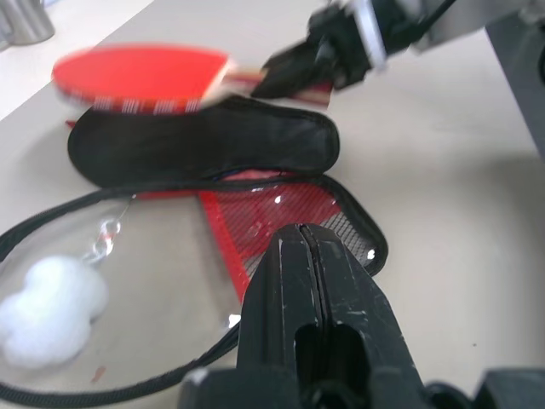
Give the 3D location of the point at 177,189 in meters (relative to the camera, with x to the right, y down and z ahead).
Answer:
(-0.077, -0.014, 0.278)

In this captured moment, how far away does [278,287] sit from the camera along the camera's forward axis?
0.065 metres

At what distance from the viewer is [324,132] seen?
329 millimetres

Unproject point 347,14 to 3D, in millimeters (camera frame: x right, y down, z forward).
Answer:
(54, -134, 230)

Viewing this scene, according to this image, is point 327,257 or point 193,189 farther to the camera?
point 193,189

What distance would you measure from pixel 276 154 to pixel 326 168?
4.8cm

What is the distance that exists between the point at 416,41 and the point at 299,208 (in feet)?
0.498

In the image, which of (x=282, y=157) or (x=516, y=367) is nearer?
(x=516, y=367)

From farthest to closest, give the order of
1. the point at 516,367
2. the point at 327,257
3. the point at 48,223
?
the point at 48,223
the point at 516,367
the point at 327,257

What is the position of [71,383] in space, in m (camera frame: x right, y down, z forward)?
(-0.114, 0.101, 0.189)

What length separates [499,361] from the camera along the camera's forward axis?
0.197 meters

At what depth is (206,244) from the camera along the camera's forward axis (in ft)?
0.842

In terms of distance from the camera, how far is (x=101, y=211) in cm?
27.7

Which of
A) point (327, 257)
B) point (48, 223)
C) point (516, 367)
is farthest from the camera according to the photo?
point (48, 223)

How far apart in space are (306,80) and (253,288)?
224mm

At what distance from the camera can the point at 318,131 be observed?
33.0 cm

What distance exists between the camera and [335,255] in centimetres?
7.4

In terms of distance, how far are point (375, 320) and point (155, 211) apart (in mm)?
244

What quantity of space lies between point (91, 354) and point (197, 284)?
7.5 centimetres

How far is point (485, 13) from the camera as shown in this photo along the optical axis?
223mm

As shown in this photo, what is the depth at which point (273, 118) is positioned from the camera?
342mm

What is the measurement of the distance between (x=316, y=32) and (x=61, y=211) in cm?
24.1

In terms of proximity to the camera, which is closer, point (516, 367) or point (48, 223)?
point (516, 367)
